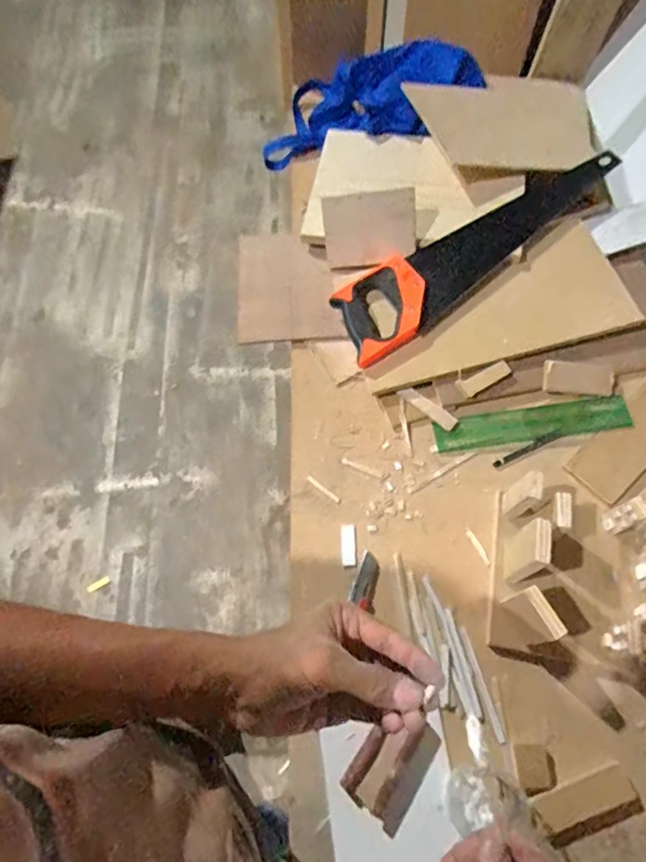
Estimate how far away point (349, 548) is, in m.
0.66
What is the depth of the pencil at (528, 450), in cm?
70.4
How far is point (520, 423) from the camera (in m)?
0.71
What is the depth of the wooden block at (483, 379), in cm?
71.1
